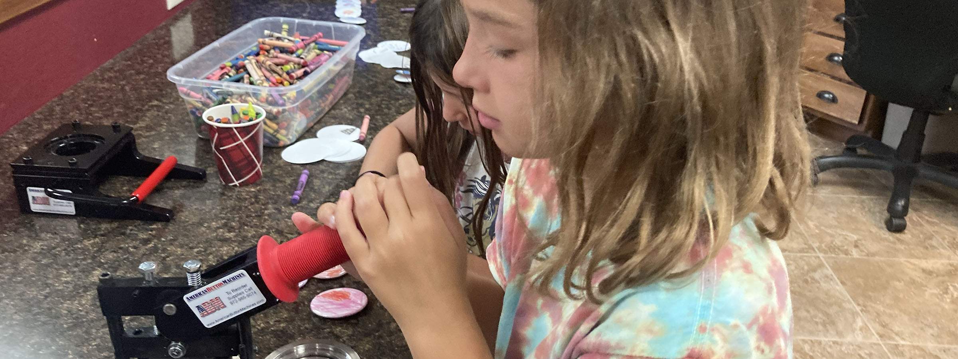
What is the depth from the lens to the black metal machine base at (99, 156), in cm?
88.1
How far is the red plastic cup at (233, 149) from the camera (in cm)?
99.1
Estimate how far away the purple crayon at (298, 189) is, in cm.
99.3
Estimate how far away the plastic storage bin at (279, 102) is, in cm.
116.3
